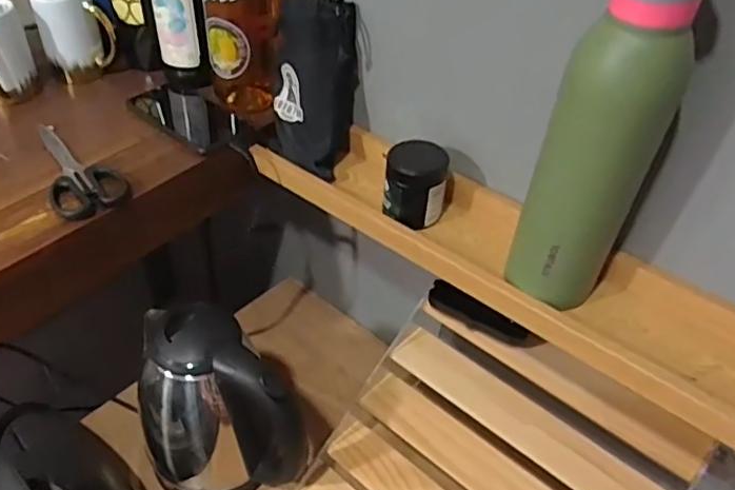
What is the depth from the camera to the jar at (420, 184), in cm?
58.7
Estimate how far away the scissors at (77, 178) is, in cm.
64.0
